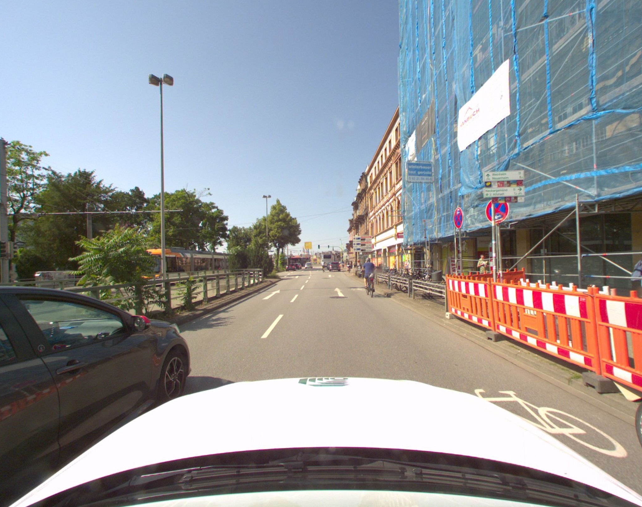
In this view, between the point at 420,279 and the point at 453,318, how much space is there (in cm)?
587

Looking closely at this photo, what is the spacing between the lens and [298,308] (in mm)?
10628

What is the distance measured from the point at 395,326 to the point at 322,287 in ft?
38.2

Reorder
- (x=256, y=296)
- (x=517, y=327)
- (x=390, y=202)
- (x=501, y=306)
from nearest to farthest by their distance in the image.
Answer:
(x=517, y=327), (x=501, y=306), (x=256, y=296), (x=390, y=202)

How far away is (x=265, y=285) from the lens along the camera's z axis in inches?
850

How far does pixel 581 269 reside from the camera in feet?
22.1

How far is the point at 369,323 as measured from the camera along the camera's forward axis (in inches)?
299

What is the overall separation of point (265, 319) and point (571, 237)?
8.98 metres

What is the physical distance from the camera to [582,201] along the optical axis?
6719 millimetres

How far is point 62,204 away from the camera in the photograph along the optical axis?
96.5 ft

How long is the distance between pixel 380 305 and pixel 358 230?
5641 cm

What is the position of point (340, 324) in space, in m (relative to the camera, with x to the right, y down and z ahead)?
(0.49, 1.78, 7.68)

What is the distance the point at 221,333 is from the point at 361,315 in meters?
3.90

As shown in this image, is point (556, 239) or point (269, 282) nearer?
point (556, 239)

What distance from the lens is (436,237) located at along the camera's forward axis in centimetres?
1594

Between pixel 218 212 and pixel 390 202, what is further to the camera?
pixel 218 212

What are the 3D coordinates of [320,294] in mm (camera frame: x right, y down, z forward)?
(-34, 1999, 14819)

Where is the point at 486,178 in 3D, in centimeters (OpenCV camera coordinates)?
(348, -156, 646)

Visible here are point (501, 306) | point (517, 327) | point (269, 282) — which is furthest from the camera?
point (269, 282)

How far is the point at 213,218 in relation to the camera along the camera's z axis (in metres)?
60.6

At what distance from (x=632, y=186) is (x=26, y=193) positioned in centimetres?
5529

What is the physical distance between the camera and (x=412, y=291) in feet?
46.8

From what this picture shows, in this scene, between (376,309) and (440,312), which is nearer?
(440,312)
